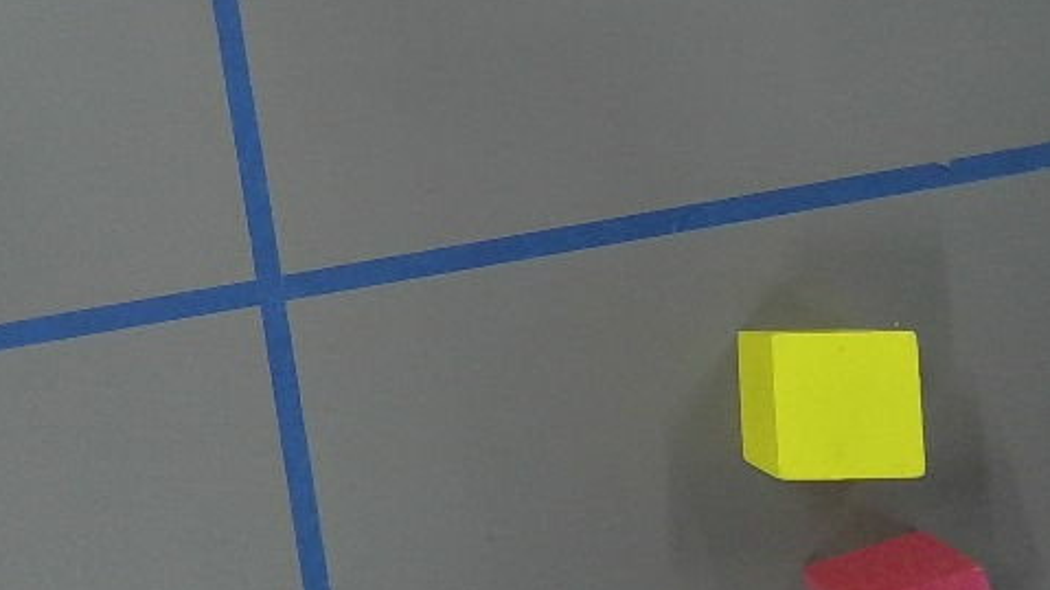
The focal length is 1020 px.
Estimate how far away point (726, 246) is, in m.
0.399
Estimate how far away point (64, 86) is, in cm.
40.7
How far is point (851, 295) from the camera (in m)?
0.397
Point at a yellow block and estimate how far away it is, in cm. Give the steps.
Location: (834, 400)
Endpoints: (831, 332), (831, 479)
Size in the image = 479 − 332 = 147 px
True size ≈ 4.9 cm
Distance = focal length × true size ÷ size in the image = 1020 × 4.9 ÷ 147 = 34.0 cm
